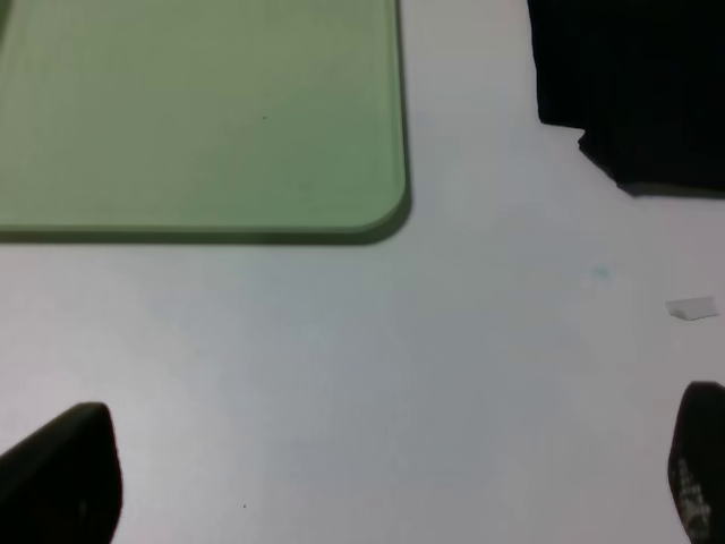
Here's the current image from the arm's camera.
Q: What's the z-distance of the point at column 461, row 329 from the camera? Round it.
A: 15 inches from the camera.
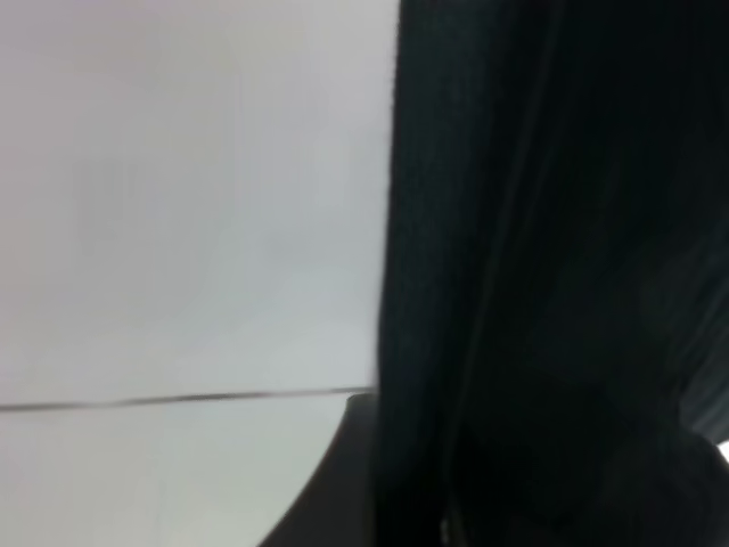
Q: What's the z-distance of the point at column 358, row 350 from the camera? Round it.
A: 27 inches from the camera.
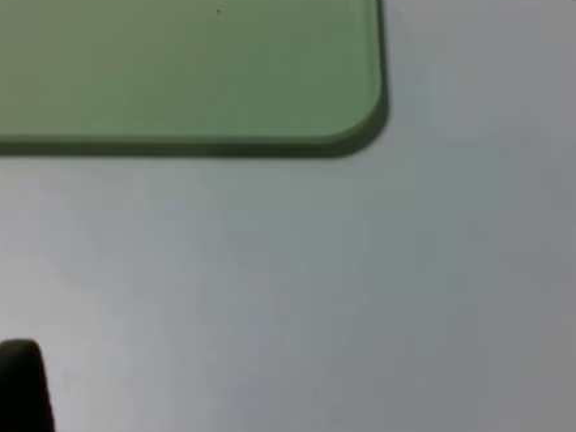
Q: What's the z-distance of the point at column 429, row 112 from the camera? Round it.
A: 16 inches from the camera.
